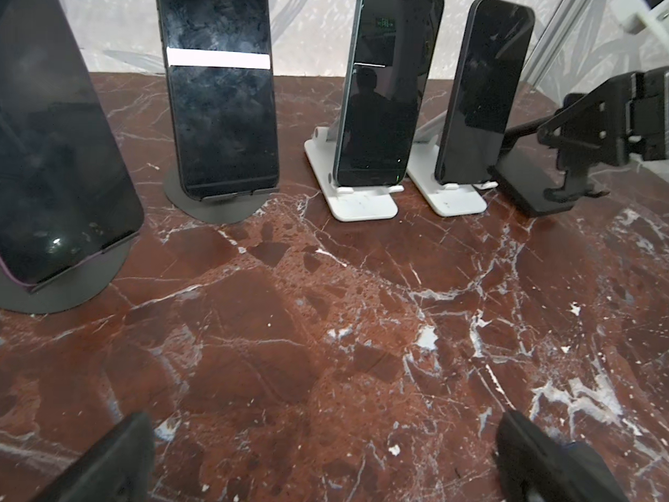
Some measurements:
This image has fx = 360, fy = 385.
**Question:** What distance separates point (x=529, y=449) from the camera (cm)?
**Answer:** 8.3 cm

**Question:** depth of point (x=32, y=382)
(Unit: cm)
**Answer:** 18.5 cm

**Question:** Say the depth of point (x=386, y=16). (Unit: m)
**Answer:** 0.248 m

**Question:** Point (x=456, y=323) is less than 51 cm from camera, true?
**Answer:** yes

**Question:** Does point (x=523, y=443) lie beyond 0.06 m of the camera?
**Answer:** yes

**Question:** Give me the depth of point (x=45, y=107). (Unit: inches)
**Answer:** 6.5 in

